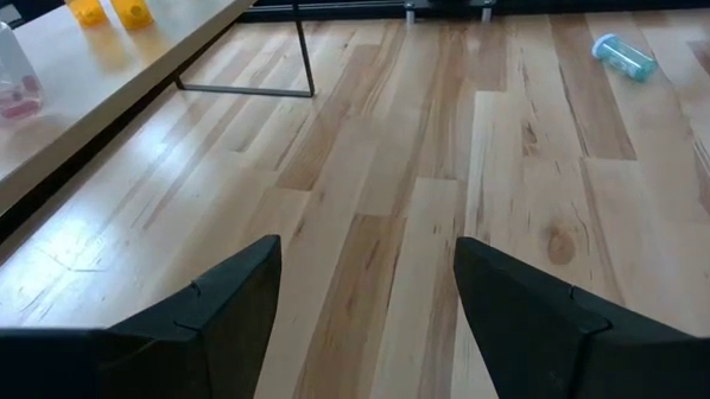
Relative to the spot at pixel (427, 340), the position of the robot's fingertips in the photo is higher.
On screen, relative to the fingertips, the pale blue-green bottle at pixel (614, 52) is higher.
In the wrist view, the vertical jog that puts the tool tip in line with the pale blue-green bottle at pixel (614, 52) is 53 mm up.
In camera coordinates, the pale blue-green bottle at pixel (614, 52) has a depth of 408 mm.
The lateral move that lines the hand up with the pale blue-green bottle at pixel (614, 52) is 282 mm right.
